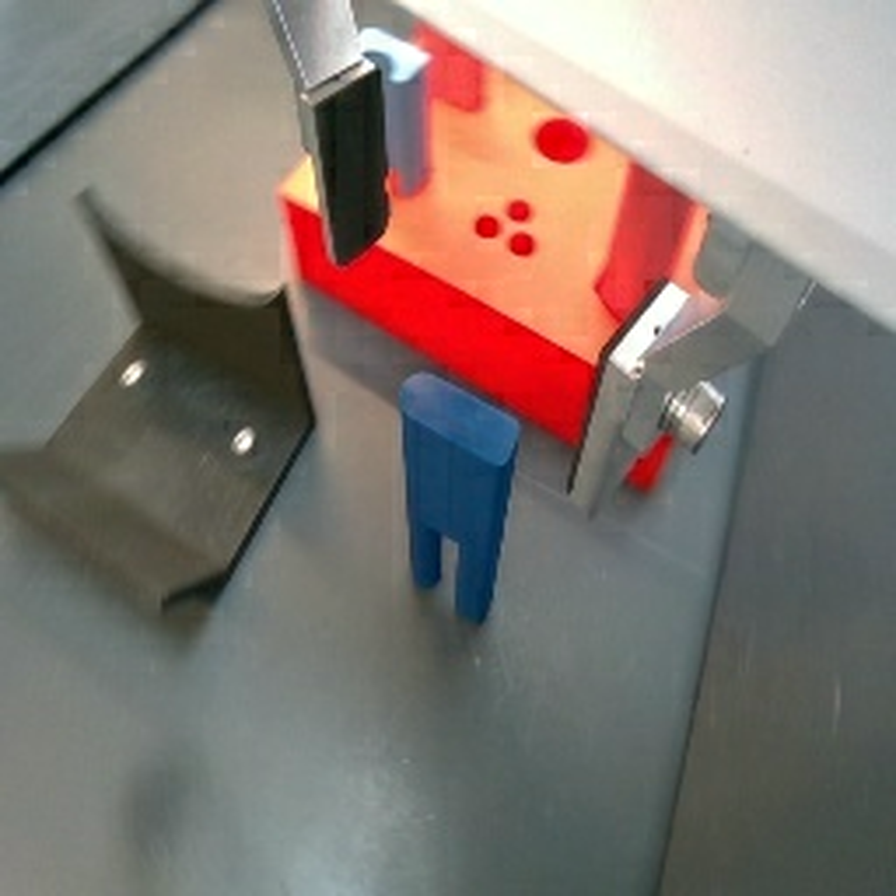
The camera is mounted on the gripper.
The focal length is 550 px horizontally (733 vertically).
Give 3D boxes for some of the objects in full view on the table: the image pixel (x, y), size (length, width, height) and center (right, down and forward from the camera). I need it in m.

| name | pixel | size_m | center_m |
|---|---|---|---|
| blue plastic peg | [460, 449] | [0.040, 0.018, 0.100] | [0.003, 0.022, 0.214] |

